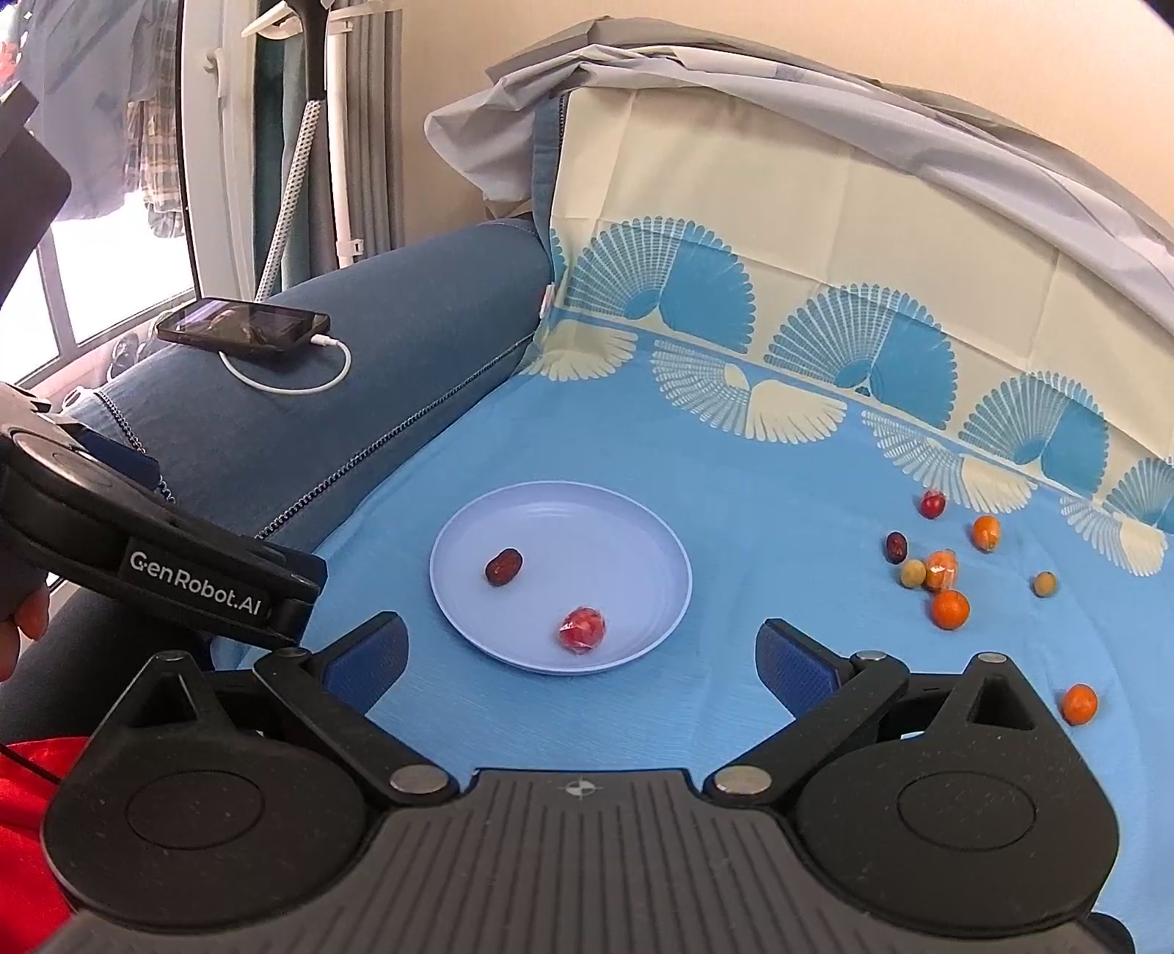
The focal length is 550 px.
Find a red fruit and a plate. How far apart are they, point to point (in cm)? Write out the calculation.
Red fruit: pixel (585, 627), depth: about 36.2 cm
Plate: pixel (588, 544), depth: about 45.7 cm
Difference across the image: about 4.8 cm
Depth difference = 45.7 - 36.2 = 9.5 cm
Distance = sqrt(difference across the image^2 + depth difference^2) = sqrt(4.8^2 + 9.5^2) = 10.6 cm
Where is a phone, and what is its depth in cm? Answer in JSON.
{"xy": [250, 329], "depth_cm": 37.6}
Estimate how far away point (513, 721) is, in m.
0.33
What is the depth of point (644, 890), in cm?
4.1
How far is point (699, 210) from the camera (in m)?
0.65
